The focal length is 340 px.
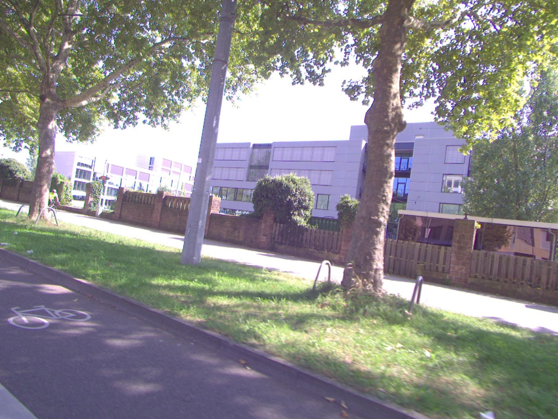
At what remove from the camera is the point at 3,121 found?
29959mm

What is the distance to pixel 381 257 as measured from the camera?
21.3 ft

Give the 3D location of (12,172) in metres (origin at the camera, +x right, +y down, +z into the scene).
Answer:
(-29.48, -3.90, 39.10)

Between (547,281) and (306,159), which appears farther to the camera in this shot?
(306,159)

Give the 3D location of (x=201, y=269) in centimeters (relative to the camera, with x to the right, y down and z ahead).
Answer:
(-199, 147, 889)

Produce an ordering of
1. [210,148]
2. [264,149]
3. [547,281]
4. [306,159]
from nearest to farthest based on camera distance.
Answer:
[210,148] < [547,281] < [306,159] < [264,149]

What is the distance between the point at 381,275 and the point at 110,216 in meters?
25.2

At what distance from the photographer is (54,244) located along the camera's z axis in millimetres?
9286

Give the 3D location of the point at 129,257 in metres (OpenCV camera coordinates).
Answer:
(-3.94, 1.21, 9.18)

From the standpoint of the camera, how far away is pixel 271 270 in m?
11.2

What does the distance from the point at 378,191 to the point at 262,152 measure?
58.6 metres

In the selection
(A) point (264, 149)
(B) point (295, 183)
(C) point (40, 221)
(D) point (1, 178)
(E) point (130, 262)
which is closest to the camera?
(E) point (130, 262)

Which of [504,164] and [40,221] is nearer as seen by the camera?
[40,221]

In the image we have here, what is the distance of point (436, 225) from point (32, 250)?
46.8 feet

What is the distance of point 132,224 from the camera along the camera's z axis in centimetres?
2507

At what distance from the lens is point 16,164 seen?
39.8 meters

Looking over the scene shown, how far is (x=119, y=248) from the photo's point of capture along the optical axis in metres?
10.7

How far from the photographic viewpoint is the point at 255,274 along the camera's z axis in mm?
9308

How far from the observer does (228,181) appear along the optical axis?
221 feet

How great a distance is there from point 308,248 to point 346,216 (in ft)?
8.25

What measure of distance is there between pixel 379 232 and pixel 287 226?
11.3 meters

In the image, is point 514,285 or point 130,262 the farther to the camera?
point 514,285

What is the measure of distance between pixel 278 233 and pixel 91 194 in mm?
19179
